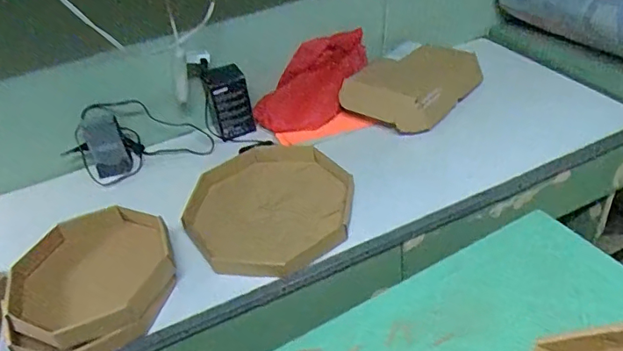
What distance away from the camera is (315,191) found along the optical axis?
3.146 feet

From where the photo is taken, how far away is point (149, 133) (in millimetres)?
1113

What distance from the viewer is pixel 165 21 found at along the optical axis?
1011 millimetres

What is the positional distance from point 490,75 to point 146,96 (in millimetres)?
819

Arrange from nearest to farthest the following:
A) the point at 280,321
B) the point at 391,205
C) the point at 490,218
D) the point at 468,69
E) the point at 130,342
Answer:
1. the point at 130,342
2. the point at 280,321
3. the point at 490,218
4. the point at 391,205
5. the point at 468,69

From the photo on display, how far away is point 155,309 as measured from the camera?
2.637ft

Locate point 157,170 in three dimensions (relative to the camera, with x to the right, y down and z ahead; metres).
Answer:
(-0.352, -0.011, 1.170)

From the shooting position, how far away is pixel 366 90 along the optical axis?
117.1 centimetres

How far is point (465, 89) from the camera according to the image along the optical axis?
4.046ft

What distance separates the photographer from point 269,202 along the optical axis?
96.9cm

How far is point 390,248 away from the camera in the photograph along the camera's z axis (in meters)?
0.919

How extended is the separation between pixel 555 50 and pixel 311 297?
2.992 ft

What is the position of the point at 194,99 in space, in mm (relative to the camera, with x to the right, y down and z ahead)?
(-258, -167, 1129)

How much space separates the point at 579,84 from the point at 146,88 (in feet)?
3.267

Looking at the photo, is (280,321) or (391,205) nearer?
(280,321)

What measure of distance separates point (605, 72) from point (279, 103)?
76.3 centimetres

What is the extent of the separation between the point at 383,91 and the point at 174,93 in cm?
46.1

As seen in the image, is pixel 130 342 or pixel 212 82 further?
pixel 212 82

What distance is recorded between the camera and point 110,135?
1041mm

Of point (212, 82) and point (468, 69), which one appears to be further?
point (468, 69)

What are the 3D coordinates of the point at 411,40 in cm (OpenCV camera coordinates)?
(26.1, -35.4, 134.4)

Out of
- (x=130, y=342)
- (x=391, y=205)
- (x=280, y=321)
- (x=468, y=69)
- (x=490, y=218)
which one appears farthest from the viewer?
(x=468, y=69)

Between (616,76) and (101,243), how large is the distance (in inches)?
45.27
